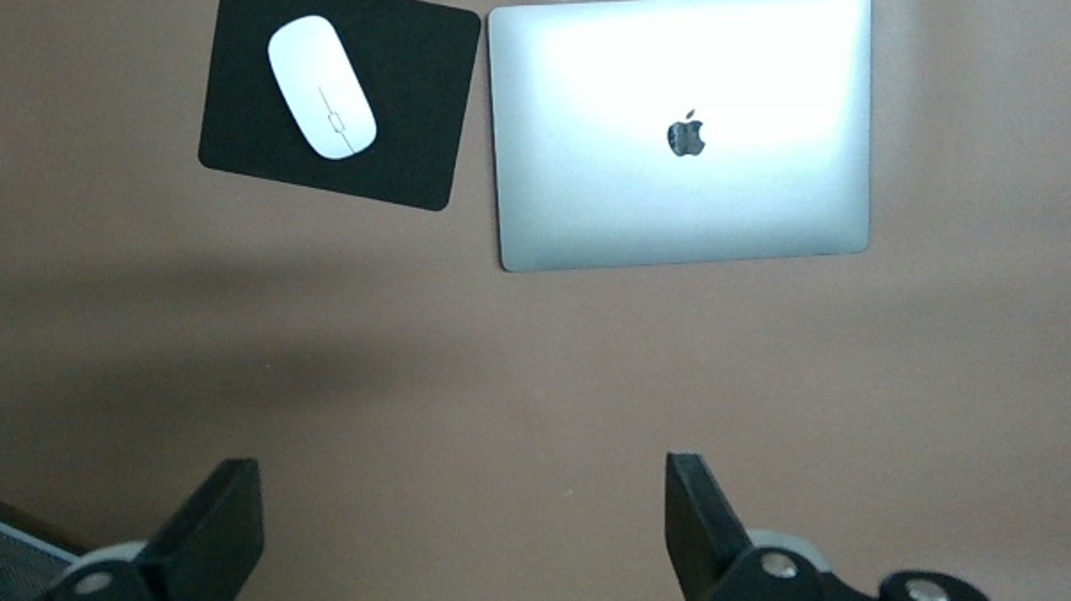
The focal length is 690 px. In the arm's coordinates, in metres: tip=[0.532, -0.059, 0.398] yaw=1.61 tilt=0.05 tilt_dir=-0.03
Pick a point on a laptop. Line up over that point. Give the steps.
Laptop: at (672, 132)
Where the gripper would land: (500, 221)
Error right in the picture ≈ 0.139 m
Error up in the picture ≈ 0.070 m
Picture right, in the arm's axes = (cos(yaw), sin(yaw)) = (cos(1.61), sin(1.61)) = (-0.039, 0.999)
Picture up, in the arm's axes = (-sin(yaw), cos(yaw)) = (-0.999, -0.039)
Move = error right × picture right + error up × picture up = 0.139 × (-0.039, 0.999) + 0.070 × (-0.999, -0.039) = (-0.075, 0.136) m
New position = tip + move = (0.532, -0.059) + (-0.075, 0.136) = (0.457, 0.077) m
Length of the move = √((-0.075)² + 0.136²) = 0.155 m
Lined up already (within 0.02 m)? 0.155 ≥ 0.02, so no
